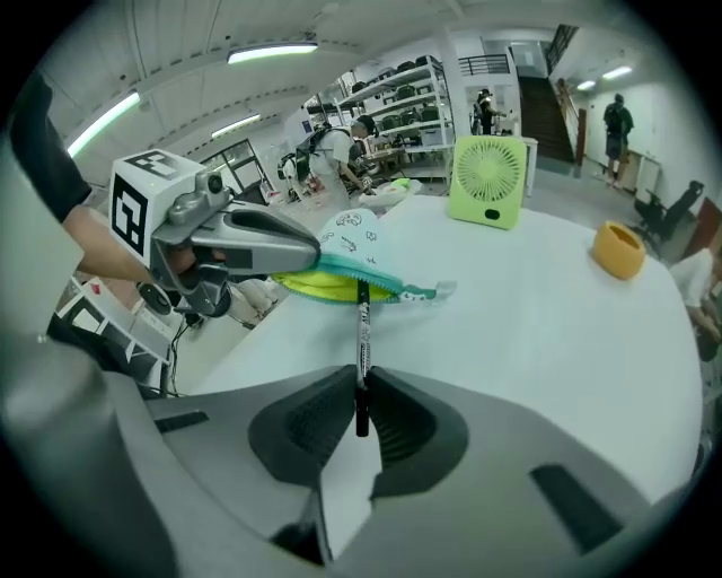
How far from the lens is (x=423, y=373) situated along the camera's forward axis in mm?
147

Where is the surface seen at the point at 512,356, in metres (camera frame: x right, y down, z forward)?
(0.142, 0.066, 0.126)

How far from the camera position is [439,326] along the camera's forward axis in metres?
0.174

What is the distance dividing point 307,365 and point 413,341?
126 millimetres

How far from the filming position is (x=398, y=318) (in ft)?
0.647

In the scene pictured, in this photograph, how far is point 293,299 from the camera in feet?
0.916

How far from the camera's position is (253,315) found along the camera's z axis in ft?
4.506

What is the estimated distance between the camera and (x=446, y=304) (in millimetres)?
190

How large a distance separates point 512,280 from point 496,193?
0.168m

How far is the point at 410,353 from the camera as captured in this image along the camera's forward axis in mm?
164

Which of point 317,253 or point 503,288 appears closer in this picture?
point 317,253

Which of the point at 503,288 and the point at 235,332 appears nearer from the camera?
the point at 503,288

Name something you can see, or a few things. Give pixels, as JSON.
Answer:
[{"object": "black pen", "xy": [361, 339]}]

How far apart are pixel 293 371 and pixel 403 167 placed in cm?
384.3

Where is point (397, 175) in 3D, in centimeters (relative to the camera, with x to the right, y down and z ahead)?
(59.6, -198.3, 270.0)

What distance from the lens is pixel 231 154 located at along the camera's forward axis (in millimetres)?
3589

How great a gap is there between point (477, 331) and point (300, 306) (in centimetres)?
24.5

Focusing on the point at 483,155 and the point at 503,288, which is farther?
the point at 483,155
